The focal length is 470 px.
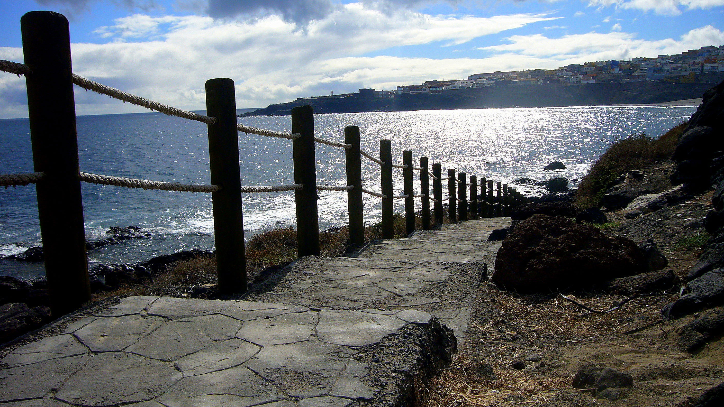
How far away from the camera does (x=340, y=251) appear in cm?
536

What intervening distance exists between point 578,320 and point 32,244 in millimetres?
21771

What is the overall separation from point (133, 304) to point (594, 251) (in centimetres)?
326

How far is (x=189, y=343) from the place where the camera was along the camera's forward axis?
6.81 ft

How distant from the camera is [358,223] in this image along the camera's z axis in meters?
5.47

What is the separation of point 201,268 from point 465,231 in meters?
4.68

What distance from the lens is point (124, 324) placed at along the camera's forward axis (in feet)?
7.50

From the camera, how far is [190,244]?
1866 centimetres

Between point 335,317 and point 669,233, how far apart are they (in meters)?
4.24

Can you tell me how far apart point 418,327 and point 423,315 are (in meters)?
0.15

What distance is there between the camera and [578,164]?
4541 cm

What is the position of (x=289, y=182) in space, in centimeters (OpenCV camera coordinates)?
(-603, -179, 3894)

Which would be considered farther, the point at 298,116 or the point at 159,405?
the point at 298,116

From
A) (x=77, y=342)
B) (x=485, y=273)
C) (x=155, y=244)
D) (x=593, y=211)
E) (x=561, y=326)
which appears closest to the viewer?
(x=77, y=342)

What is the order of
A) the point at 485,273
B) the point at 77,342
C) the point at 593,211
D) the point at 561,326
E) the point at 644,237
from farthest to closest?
the point at 593,211 > the point at 644,237 > the point at 485,273 > the point at 561,326 > the point at 77,342

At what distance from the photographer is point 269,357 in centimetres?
192

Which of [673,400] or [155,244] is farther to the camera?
[155,244]

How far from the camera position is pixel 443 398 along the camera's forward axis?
1999 mm

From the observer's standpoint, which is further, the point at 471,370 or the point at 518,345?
the point at 518,345

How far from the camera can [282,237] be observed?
9.05 metres

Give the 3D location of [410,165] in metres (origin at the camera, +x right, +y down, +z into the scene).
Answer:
(0.79, -0.61, 7.48)

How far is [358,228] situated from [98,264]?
14.0m

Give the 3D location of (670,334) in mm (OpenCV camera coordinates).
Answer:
(1607, 685, 2426)
